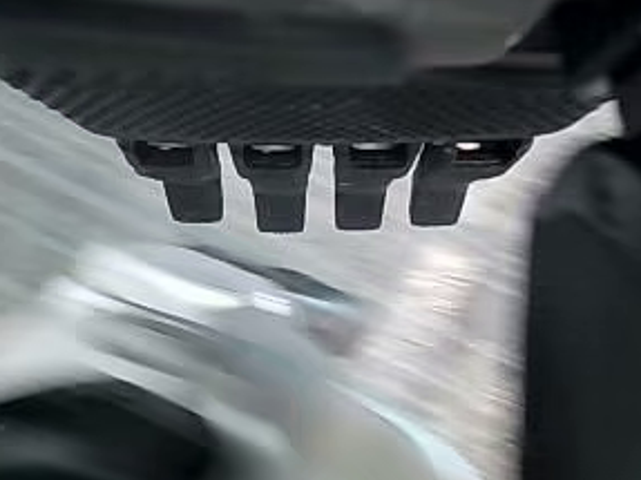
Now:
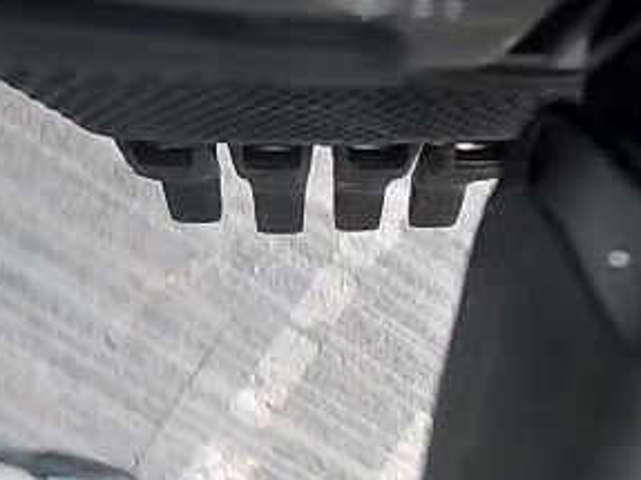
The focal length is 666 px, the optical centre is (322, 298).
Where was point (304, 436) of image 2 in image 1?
hidden
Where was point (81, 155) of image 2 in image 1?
out of view
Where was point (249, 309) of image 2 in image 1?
hidden
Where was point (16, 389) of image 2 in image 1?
hidden
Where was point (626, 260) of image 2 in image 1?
moved
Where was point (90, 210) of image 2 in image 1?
out of view
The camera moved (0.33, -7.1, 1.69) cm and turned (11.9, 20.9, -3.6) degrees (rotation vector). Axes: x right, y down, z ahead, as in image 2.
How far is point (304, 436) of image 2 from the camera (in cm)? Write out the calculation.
Match in image 1: hidden, so can't triangulate
Estimated depth ≈ 61.8 cm
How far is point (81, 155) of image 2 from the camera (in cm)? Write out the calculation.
Match in image 1: out of view, so can't triangulate
Estimated depth ≈ 57.5 cm
